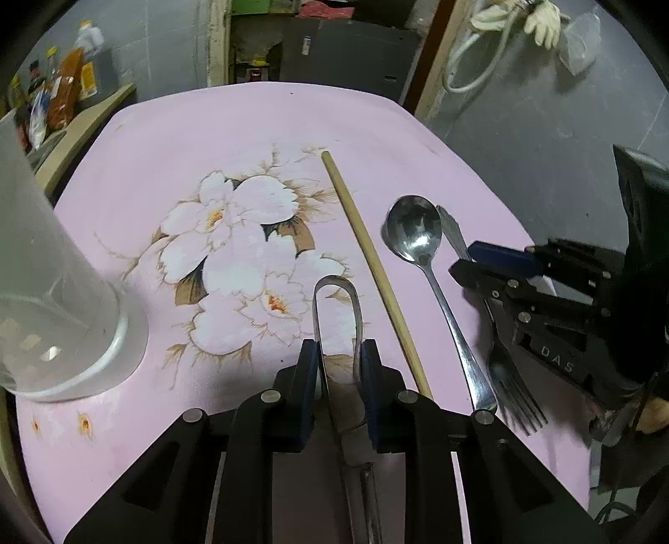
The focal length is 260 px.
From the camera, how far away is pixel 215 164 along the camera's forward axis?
7.17 inches

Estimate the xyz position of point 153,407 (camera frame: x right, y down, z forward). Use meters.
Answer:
(-0.091, 0.062, 0.092)

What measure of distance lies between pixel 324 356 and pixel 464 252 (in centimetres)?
13.3

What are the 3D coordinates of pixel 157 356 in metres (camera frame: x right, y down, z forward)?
(-0.093, 0.038, 0.106)

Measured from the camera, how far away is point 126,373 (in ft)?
0.306

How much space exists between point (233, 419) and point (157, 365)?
0.067m

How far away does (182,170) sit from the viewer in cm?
17.4

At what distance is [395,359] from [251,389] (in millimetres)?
76

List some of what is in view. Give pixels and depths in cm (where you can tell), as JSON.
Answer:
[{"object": "pink flowered tablecloth", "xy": [188, 138], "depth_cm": 19.7}, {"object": "long wooden stick", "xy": [373, 268], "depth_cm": 15.7}, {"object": "shiny steel spoon", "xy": [422, 255], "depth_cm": 16.6}, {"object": "translucent white plastic utensil holder", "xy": [46, 293]}]

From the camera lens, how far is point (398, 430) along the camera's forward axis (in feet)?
0.224

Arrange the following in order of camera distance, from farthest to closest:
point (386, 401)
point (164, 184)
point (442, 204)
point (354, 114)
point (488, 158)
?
point (488, 158) > point (354, 114) > point (442, 204) > point (164, 184) > point (386, 401)

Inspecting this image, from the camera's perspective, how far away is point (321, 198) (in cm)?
18.4

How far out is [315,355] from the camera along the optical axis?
110 mm

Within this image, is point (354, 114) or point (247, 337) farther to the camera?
point (354, 114)

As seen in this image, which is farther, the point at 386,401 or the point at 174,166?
the point at 174,166

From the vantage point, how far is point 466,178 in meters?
0.244

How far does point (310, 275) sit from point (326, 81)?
3.680 ft

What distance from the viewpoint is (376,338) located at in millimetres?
136
